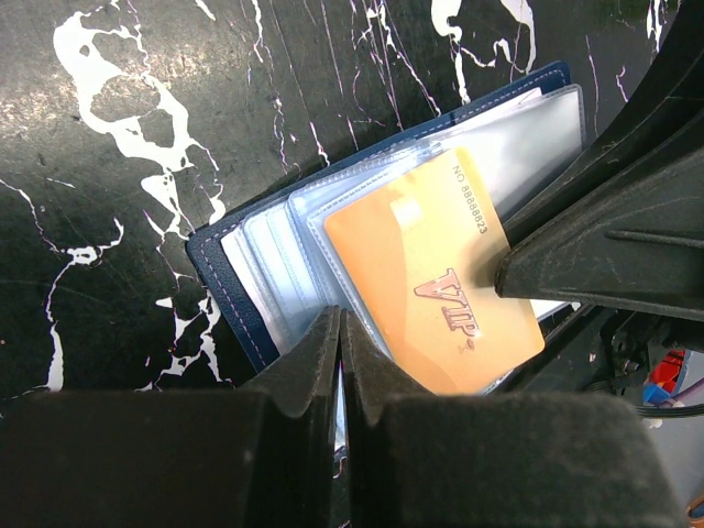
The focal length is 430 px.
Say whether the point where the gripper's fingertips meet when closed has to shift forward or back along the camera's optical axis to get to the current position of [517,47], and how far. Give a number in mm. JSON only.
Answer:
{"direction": "forward", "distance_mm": 48}

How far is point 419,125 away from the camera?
156mm

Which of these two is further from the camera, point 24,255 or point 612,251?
point 612,251

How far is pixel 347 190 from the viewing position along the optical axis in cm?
13.9

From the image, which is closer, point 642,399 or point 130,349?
point 130,349

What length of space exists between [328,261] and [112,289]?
0.065 metres

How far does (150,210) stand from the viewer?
12.3 centimetres

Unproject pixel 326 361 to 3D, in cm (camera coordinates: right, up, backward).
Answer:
(-0.4, -2.1, -9.6)

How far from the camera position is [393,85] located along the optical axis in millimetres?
162

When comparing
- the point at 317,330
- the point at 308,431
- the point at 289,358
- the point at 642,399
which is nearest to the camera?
the point at 308,431

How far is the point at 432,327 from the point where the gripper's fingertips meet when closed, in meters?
0.033

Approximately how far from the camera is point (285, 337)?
0.482ft

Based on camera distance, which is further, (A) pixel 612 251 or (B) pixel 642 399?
(B) pixel 642 399

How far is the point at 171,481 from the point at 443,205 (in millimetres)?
125

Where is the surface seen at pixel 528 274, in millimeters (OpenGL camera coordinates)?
(59, -2, -137)

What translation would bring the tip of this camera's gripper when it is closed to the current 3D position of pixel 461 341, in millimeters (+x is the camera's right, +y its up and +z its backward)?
(44, -8, -5)

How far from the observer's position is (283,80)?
0.454 feet

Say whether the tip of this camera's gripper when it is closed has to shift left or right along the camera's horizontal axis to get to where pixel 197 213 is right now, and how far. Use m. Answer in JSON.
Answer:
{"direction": "left", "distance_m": 0.043}

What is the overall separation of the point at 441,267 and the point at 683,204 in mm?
76

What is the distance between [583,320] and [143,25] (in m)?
0.283

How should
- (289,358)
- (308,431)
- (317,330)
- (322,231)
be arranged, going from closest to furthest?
(308,431), (289,358), (317,330), (322,231)

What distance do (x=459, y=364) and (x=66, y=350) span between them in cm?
12.5

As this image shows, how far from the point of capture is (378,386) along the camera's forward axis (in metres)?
0.081

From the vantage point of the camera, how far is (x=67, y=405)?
33mm

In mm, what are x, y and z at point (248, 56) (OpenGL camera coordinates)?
(-29, 65, -131)

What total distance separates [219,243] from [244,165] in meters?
0.026

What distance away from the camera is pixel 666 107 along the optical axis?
0.462ft
